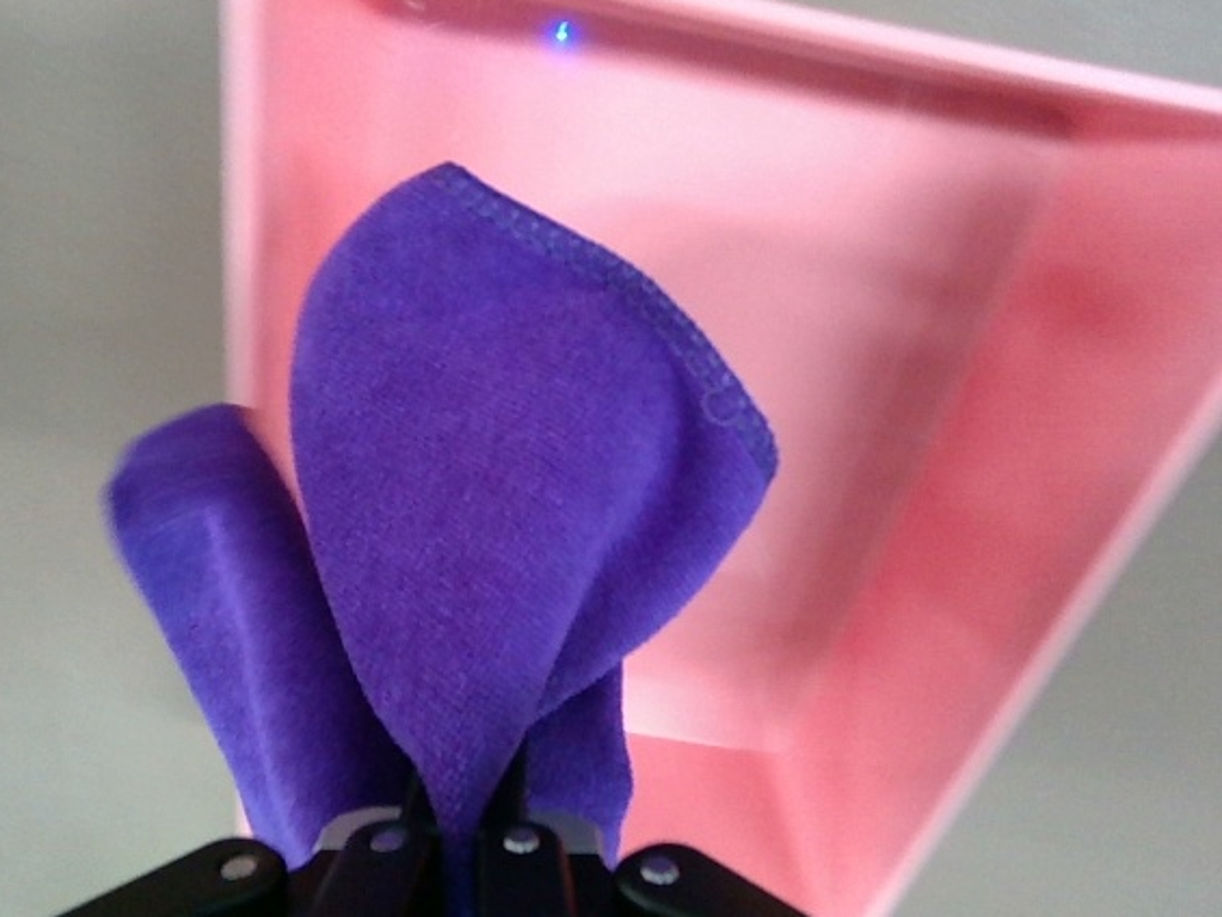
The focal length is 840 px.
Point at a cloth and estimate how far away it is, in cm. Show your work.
Pixel: (533, 457)
Edges: (238, 785), (695, 328)
Apparent span = sqrt((695 - 238)^2 + (785 - 328)^2) = 646 px
Physical span ≈ 11.9 cm
Depth = focal length * physical span / apparent span = 840 * 11.9 / 646 = 15.5 cm
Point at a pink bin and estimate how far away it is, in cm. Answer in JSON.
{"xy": [946, 247], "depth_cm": 28.4}
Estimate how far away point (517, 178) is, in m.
0.278
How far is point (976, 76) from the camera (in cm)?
25.6
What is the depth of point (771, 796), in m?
0.393
